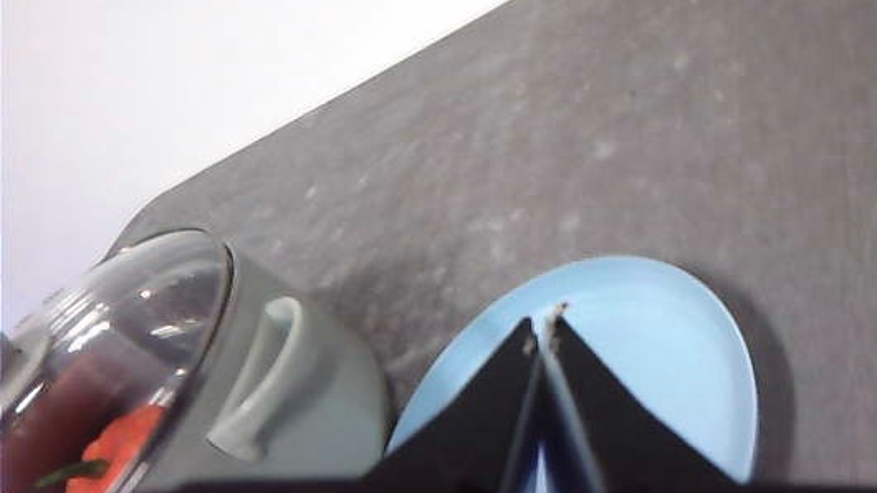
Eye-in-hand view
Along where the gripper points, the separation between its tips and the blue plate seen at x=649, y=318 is 0.21 m.
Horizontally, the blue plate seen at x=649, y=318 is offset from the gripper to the right.
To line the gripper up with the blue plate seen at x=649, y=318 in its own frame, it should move 0.05 m right and 0.12 m down.
